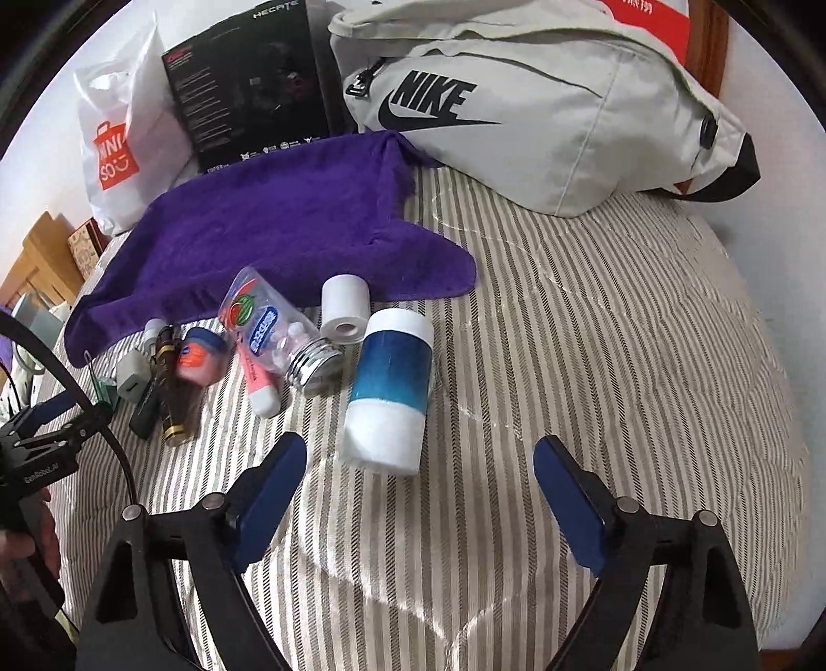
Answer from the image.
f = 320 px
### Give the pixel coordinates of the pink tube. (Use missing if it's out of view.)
(x=257, y=382)

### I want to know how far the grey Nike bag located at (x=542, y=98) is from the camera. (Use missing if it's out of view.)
15.9 cm

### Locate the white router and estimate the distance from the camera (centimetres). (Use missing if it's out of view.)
missing

